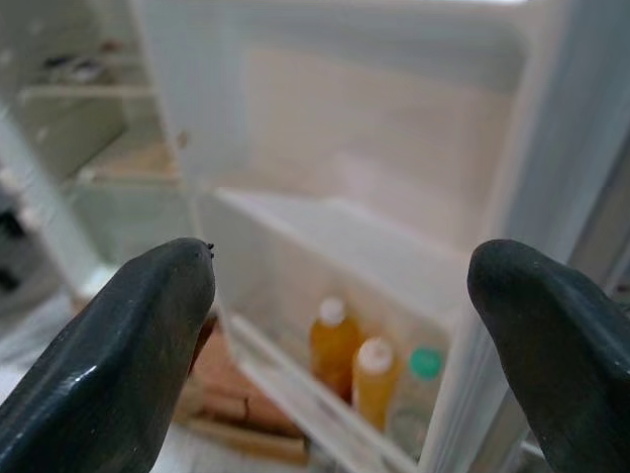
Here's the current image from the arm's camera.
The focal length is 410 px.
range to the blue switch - Can't see any blue switch
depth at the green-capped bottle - 42.2 cm
